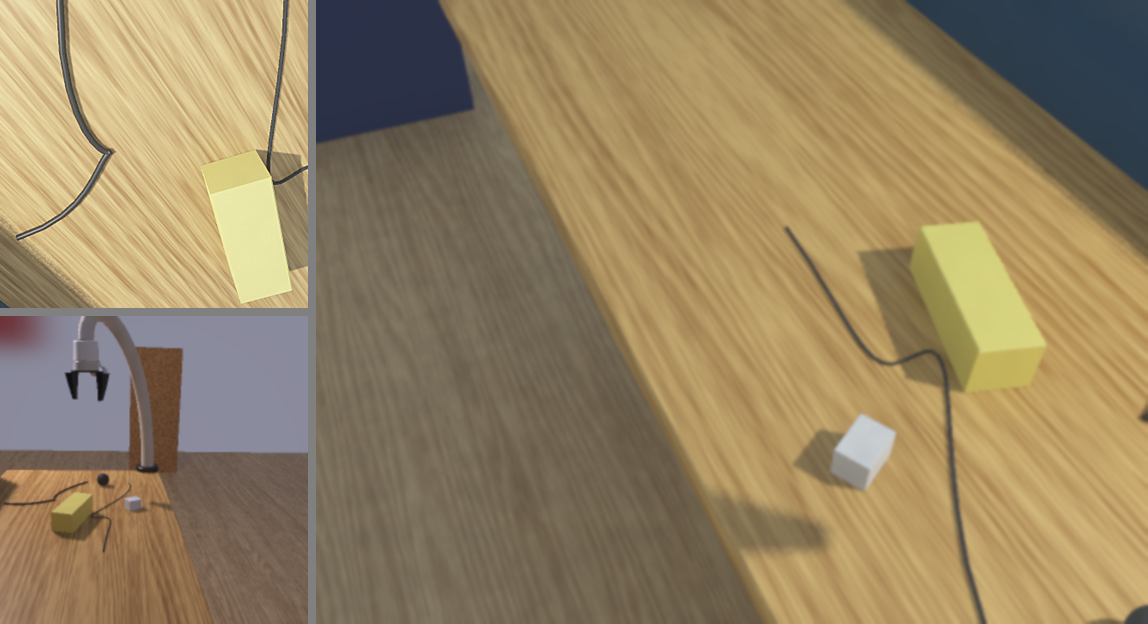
the spot at (x=140, y=8) z distance from camera ... 14.0 inches
sensor-to-spot at (x=13, y=223) distance ... 17.8 inches
measured distance the spot at (x=186, y=211) to the spot at (x=204, y=197) ... 1.0 inches
camera depth of the spot at (x=236, y=155) ... 17.1 inches
distance camera to the spot at (x=204, y=197) ... 18.0 inches
